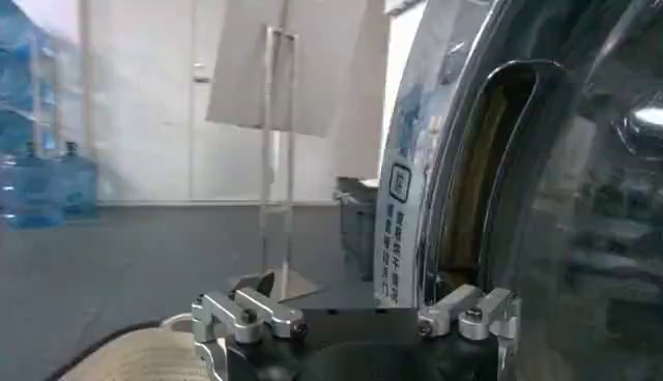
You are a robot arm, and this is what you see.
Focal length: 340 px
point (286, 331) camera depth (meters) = 0.14
